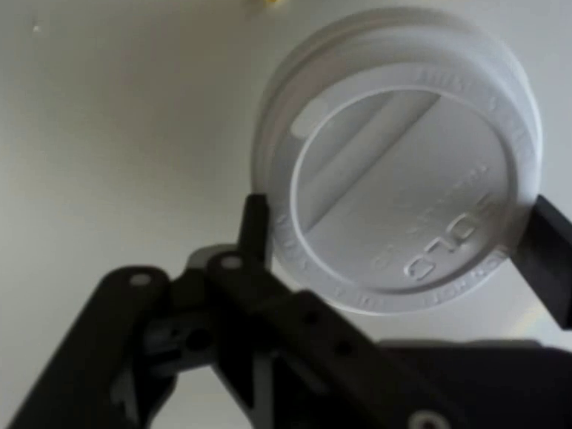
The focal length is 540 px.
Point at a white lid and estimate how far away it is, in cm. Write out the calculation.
Location: (401, 177)
Endpoints: (385, 313), (407, 9)
Size in pixels = sqrt((407 - 385)^2 + (313 - 9)^2) = 305 px
Real size ≈ 9.3 cm
Depth = focal length * real size / size in pixels = 540 * 9.3 / 305 = 16.5 cm
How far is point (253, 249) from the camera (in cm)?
12.8
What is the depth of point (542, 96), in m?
0.180
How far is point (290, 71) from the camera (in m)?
0.162
